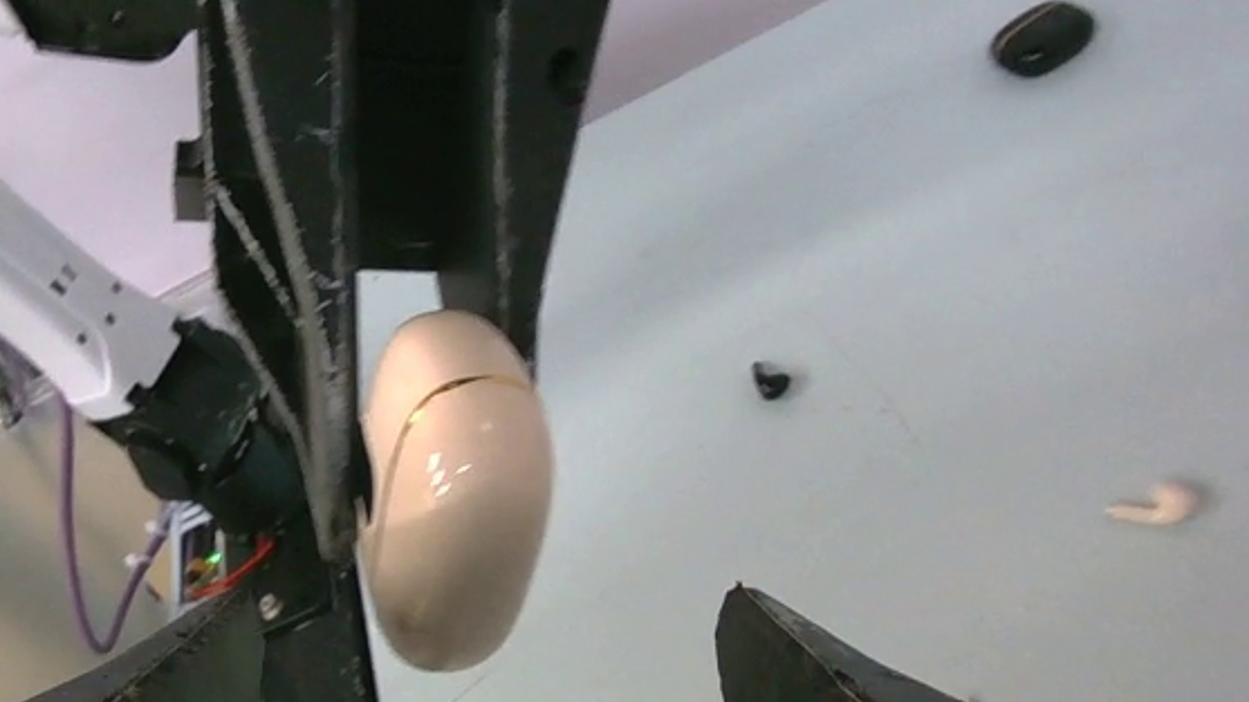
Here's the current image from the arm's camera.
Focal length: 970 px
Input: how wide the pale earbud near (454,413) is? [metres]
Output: Close to 0.024 m.
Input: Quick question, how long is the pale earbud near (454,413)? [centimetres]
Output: Looks like 5.3 cm.
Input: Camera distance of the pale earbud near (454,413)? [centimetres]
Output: Estimated at 12.8 cm.
